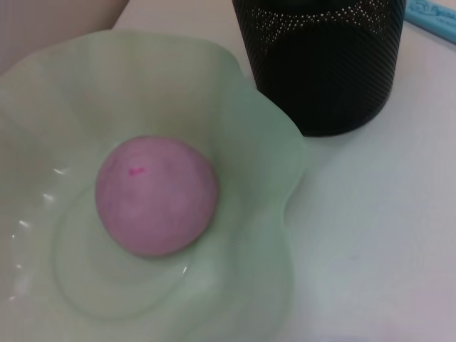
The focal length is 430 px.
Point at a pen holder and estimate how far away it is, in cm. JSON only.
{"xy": [320, 71], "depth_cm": 20.7}
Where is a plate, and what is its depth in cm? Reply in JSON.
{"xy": [249, 142], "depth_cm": 21.9}
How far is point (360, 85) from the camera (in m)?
0.222
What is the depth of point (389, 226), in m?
0.223
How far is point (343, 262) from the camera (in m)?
0.221
